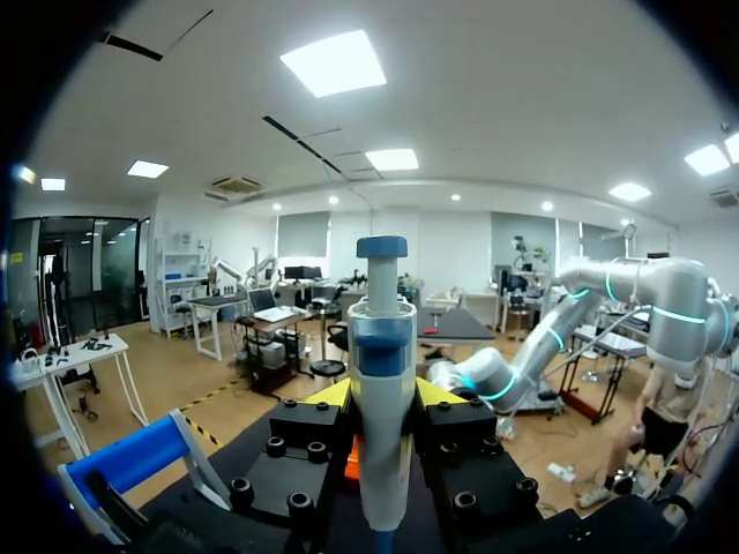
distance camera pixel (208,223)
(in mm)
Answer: 4133
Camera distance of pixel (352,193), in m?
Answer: 4.20
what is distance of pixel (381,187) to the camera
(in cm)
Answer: 387
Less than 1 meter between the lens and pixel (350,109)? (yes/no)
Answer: no
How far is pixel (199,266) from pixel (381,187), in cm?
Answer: 388
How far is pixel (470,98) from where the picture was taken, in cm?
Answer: 143
